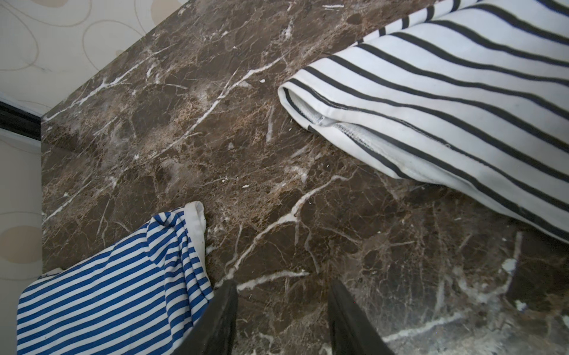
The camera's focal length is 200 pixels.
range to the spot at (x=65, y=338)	18.8 centimeters
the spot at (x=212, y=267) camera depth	19.4 centimeters
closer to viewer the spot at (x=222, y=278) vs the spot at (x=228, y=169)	the spot at (x=222, y=278)
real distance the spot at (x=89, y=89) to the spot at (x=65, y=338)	33.6 centimeters
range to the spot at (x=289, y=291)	17.0 centimeters
